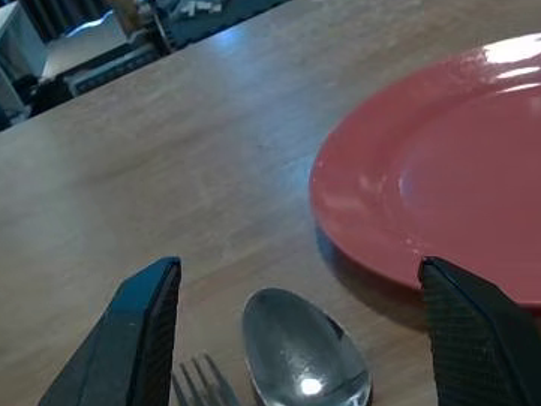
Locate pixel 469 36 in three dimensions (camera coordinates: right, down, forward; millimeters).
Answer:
(131, -109, 411)

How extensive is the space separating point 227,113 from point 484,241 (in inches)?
9.92

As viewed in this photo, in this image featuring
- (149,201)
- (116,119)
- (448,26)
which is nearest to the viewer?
(149,201)

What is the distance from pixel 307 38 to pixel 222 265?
28.8 cm

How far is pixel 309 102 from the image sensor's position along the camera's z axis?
0.414 meters

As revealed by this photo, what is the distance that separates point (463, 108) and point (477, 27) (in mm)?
125

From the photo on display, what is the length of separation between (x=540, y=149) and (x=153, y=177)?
9.21 inches

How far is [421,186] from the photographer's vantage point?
11.18 inches

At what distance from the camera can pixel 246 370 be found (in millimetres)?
243

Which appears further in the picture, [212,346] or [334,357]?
[212,346]

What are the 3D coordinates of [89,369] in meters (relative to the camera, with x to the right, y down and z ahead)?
(-0.023, 0.021, 0.077)

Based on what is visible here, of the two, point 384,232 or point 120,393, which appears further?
point 384,232

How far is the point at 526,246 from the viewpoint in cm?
23.3

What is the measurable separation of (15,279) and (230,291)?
155 millimetres

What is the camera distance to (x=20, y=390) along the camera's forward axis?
275mm

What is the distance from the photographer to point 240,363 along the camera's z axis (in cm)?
24.6

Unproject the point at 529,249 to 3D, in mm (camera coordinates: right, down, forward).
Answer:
(95, 17, 231)

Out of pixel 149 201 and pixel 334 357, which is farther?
pixel 149 201

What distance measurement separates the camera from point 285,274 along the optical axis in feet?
0.918

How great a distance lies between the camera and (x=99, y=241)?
359 mm

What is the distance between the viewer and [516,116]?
0.304 metres

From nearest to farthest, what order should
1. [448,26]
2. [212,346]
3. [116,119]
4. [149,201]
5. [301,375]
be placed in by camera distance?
[301,375] → [212,346] → [149,201] → [448,26] → [116,119]

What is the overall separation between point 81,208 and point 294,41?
0.784ft
